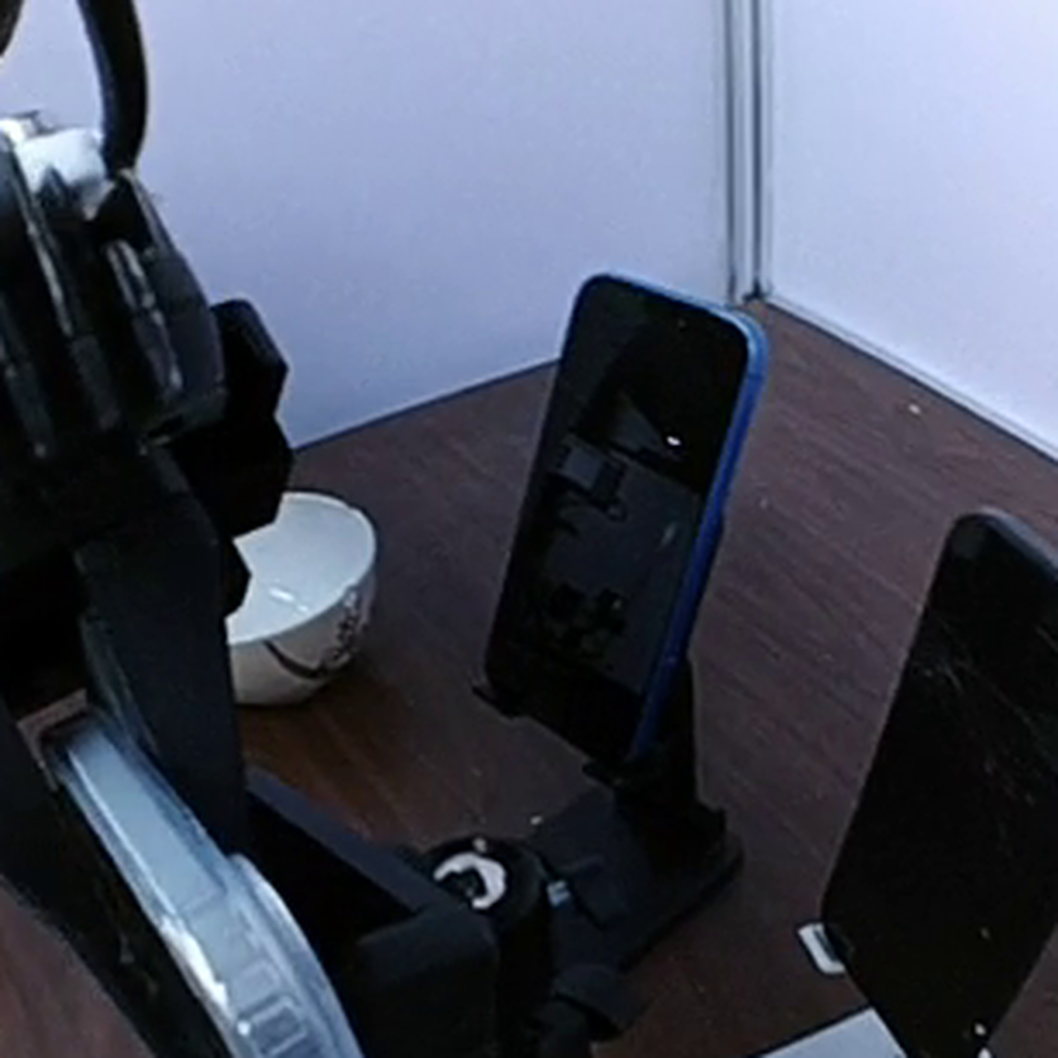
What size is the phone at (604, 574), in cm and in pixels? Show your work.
True size ≈ 14.6 cm
Endpoints: (561, 737), (679, 298)
Apparent size = √((679 - 561)² + (737 - 298)²) = 455 px
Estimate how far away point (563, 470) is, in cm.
36.6
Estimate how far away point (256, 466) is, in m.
0.197
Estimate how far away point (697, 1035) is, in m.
0.403
